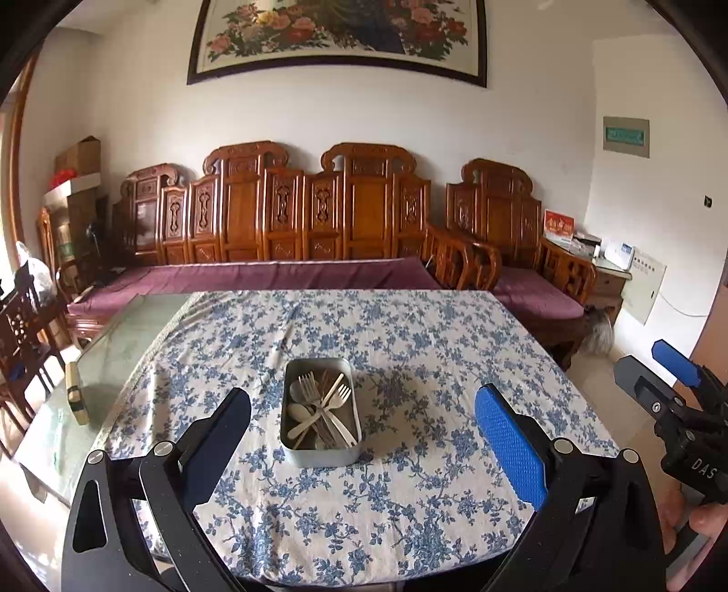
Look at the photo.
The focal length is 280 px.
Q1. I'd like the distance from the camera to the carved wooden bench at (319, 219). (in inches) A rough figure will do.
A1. 56

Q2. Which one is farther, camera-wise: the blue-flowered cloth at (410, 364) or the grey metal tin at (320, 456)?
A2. blue-flowered cloth

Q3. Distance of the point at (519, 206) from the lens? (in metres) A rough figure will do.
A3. 1.48

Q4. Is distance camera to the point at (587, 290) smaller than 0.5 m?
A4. nope

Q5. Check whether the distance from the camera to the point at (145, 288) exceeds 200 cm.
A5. nope

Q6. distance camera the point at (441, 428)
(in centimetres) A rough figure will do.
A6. 45

